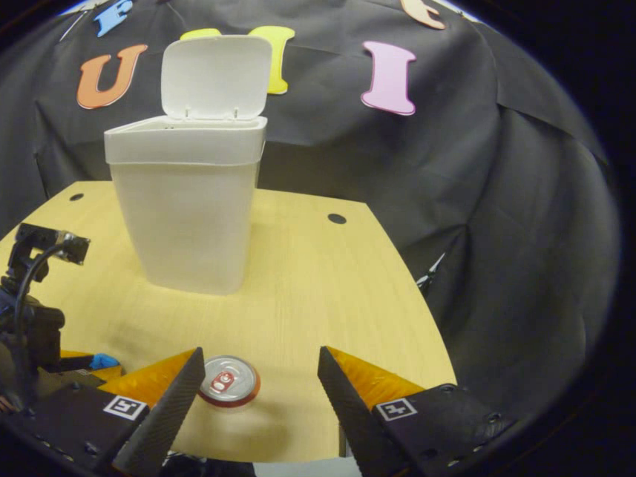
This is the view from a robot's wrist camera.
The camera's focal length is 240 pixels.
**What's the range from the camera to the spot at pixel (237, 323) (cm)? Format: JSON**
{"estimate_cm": 32.4}

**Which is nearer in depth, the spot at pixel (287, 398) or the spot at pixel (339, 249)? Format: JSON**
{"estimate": "spot at pixel (287, 398)"}

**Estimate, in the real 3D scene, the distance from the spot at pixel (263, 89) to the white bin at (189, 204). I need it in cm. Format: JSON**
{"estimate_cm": 25.9}

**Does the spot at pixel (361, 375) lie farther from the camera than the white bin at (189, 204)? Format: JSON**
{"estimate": false}

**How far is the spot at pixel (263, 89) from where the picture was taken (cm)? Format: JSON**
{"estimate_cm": 31.5}

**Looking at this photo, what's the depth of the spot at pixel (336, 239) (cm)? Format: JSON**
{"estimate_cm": 58.6}

